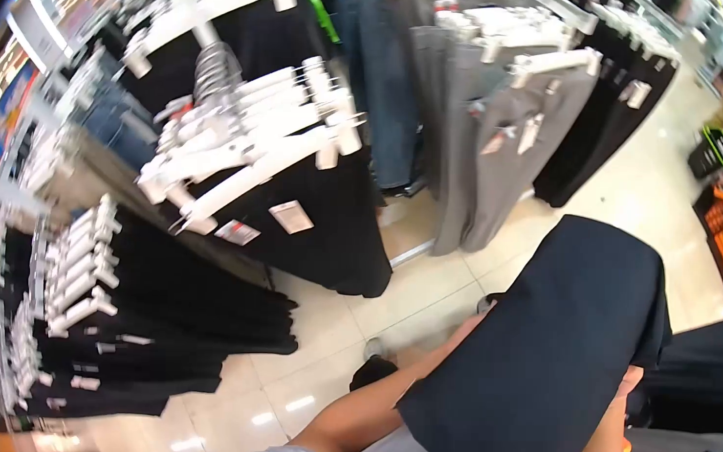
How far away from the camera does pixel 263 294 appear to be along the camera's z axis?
1.357m

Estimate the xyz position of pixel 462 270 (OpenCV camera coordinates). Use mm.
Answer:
(494, 215, 1400)

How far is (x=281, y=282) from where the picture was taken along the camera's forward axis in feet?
4.944

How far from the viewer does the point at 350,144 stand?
39.2 centimetres

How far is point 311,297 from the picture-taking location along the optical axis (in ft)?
4.697

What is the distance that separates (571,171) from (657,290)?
1.221 meters

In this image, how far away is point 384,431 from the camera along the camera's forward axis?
33.5cm

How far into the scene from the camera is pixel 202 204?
36.2 centimetres

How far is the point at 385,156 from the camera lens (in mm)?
1169

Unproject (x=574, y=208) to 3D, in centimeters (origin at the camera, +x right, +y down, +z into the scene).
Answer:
(120.6, -12.6, 140.5)

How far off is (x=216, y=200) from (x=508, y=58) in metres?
0.505

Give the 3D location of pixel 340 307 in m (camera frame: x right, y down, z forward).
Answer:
(-0.106, 0.386, 1.398)

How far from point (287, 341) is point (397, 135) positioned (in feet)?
3.407

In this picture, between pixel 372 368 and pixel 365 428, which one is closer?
pixel 365 428

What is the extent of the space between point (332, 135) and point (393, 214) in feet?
3.713

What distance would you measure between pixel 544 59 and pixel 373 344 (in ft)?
4.103

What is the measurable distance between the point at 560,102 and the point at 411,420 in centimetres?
64.5

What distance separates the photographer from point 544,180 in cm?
124.9

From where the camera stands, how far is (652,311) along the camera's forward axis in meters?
0.155
